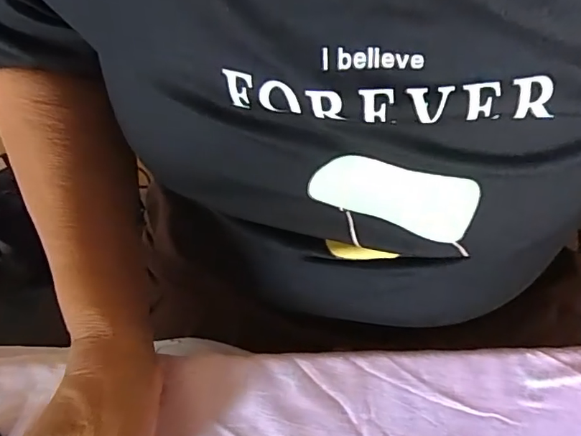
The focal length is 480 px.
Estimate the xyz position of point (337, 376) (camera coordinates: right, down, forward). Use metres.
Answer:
(0.031, 0.104, 0.304)

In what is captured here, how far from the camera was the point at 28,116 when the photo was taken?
310 mm

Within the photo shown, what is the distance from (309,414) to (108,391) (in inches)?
4.97

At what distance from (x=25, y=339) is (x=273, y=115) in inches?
18.54

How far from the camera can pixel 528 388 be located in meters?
0.303

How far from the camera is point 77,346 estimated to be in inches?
10.25

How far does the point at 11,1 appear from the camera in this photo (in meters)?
0.267

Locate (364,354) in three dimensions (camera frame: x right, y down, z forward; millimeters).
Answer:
(49, 92, 312)

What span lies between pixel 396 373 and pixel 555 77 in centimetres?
19.6

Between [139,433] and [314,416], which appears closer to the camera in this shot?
[139,433]

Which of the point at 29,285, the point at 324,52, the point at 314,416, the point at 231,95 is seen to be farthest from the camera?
the point at 29,285

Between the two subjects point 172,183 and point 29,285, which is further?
point 29,285

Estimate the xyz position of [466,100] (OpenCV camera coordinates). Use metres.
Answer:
(0.066, -0.043, 0.191)

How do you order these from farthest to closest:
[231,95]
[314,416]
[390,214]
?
1. [314,416]
2. [390,214]
3. [231,95]

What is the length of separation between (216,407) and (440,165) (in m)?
0.198

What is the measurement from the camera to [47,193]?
30.1cm

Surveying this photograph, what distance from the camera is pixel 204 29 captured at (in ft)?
0.659

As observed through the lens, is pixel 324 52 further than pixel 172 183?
No

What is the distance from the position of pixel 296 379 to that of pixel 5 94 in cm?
25.7

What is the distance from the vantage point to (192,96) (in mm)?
227

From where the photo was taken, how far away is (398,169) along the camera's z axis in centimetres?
22.7

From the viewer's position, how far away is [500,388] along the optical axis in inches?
11.96
